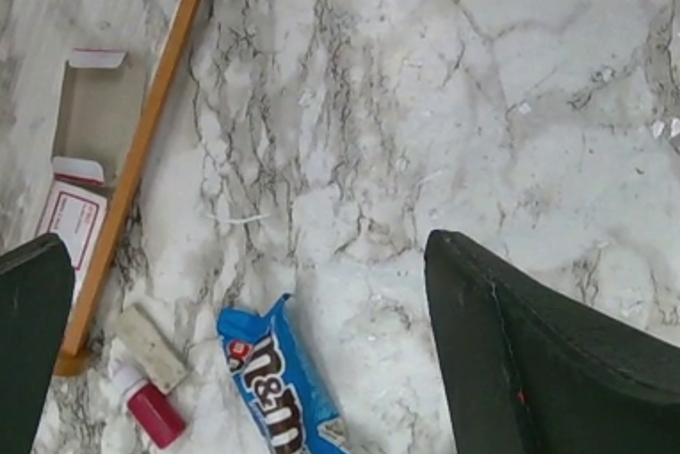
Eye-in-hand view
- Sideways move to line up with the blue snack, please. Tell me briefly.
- Close to 0.014 m to the right.
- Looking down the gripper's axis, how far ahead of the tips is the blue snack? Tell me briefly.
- Around 0.051 m to go.
